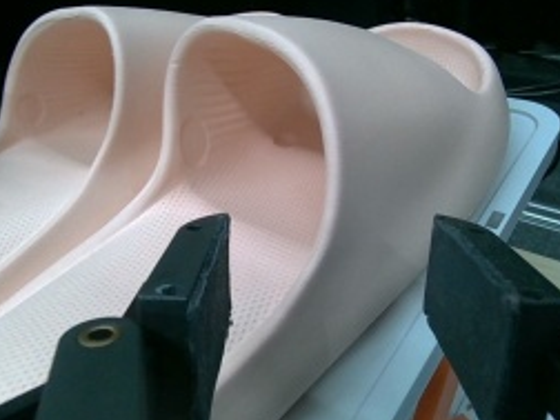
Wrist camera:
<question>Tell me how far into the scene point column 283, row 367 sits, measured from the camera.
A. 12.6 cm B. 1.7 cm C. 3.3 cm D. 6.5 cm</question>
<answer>A. 12.6 cm</answer>
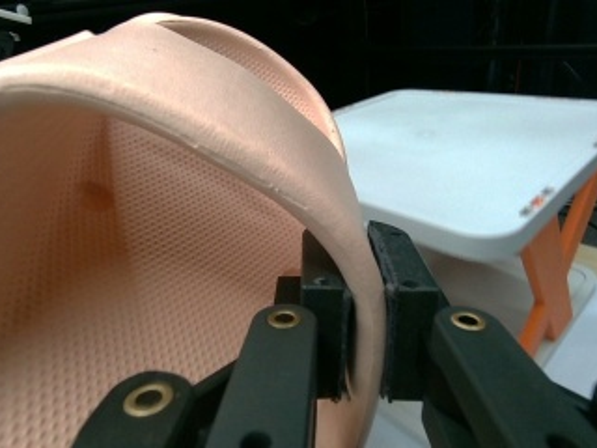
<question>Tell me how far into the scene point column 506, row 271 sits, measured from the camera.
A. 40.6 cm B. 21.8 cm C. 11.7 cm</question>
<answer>A. 40.6 cm</answer>
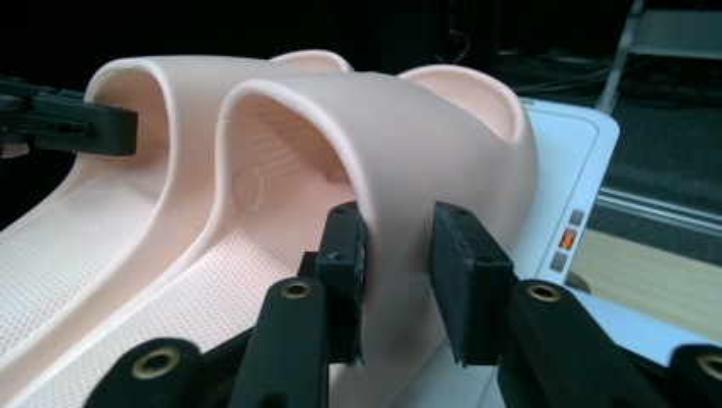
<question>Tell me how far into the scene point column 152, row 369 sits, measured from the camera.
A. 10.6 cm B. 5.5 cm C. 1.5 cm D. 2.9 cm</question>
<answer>B. 5.5 cm</answer>
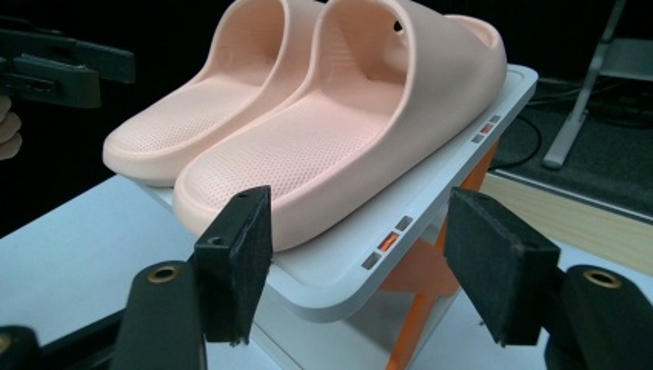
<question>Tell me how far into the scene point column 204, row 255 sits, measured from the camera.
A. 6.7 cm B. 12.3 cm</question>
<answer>A. 6.7 cm</answer>
